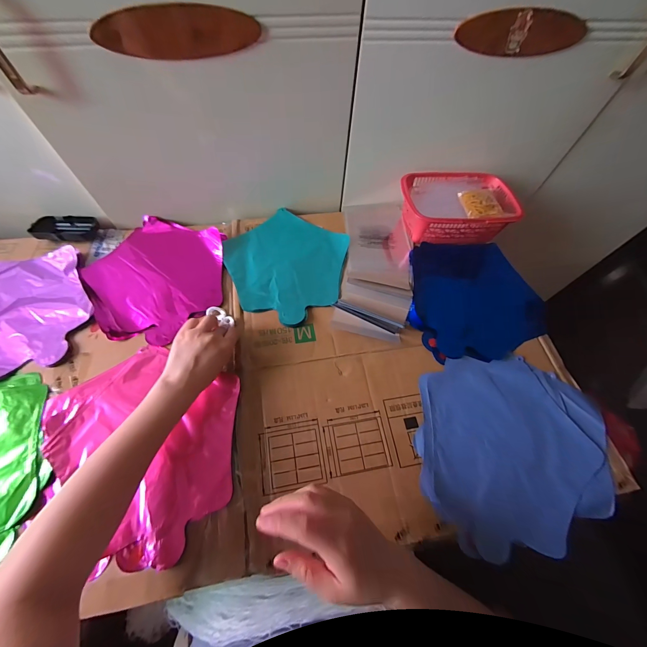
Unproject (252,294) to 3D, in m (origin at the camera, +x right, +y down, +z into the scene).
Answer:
(-0.123, -0.049, 0.491)

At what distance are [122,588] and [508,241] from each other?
1.663m

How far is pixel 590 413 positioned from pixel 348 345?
382mm

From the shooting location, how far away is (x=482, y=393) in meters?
0.433

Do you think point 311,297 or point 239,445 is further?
point 311,297

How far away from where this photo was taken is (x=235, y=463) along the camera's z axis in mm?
375

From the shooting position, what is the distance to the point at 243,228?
576 millimetres

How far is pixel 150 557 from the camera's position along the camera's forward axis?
322 millimetres

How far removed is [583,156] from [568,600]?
1.696m

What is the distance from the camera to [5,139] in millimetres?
704

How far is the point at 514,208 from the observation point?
21.34 inches

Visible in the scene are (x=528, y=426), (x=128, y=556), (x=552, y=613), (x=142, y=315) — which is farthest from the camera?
(x=552, y=613)

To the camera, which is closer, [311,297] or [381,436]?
[381,436]

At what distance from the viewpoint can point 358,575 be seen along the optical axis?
0.758ft

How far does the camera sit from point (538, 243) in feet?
4.049

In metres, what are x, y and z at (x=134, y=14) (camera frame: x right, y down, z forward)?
(-0.220, -0.360, 0.330)

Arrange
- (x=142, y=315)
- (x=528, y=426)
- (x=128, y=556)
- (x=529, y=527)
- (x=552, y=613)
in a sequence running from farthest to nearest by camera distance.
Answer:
1. (x=552, y=613)
2. (x=142, y=315)
3. (x=528, y=426)
4. (x=529, y=527)
5. (x=128, y=556)

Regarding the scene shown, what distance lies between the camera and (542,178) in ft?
2.115

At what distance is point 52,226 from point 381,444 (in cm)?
71.6

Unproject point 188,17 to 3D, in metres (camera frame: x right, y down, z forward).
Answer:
(-0.161, -0.364, 0.337)

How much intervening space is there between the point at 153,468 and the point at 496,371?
0.509 metres

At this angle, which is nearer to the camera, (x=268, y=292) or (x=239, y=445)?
(x=239, y=445)

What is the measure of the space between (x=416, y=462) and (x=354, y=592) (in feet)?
0.629
